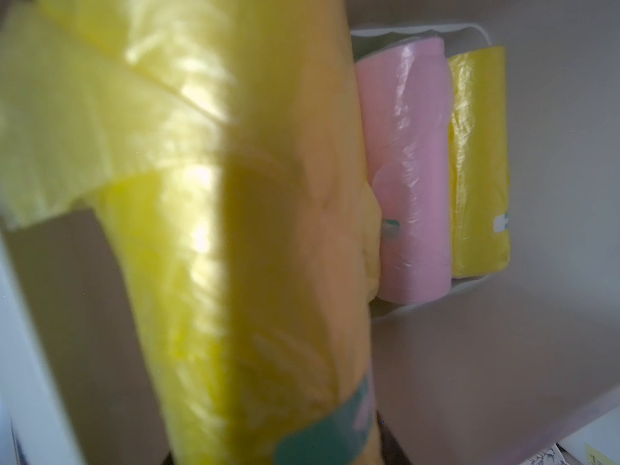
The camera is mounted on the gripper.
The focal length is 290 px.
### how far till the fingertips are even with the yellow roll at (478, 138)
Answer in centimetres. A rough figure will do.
11 centimetres.

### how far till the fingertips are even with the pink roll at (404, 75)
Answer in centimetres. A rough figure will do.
10 centimetres.

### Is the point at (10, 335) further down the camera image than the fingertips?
No.

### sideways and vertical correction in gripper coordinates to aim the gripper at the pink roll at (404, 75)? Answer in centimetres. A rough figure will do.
Right: 6 centimetres, up: 9 centimetres.

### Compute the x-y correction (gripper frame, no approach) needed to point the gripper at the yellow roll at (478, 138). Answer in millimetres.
Right: 112 millimetres, up: 61 millimetres.

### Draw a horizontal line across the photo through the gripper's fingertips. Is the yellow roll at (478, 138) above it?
Yes.

